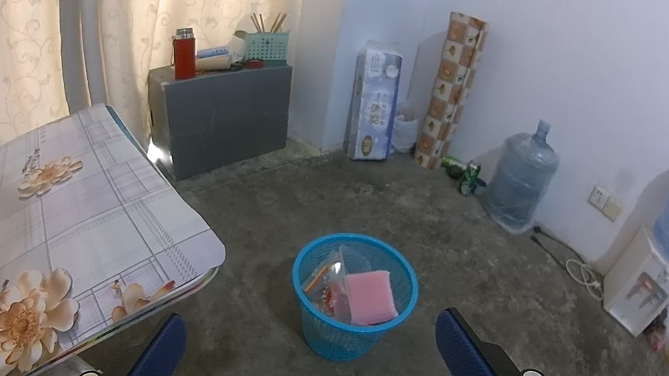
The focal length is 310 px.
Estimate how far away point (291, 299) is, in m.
0.75
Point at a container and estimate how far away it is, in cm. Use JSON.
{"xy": [529, 162], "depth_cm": 92.1}
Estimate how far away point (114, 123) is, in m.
0.43
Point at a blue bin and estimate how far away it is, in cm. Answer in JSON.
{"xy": [341, 342], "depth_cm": 54.7}
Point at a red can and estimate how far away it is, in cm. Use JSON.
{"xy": [183, 41], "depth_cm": 81.9}
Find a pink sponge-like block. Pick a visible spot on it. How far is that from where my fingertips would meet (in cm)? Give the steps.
Where the fingertips would meet: at (314, 313), depth ≈ 12.9 cm
Pink sponge-like block: at (372, 306), depth ≈ 52.7 cm
Ahead = object depth - fingertip depth = 52.7 - 12.9 = 39.8 cm
Right of the fingertips ≈ 10.6 cm
Down from the fingertips ≈ 10.1 cm
Distance = sqrt(ahead^2 + right^2 + down^2) = sqrt(39.8^2 + 10.6^2 + 10.1^2) = 42.4 cm
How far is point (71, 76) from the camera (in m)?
0.74
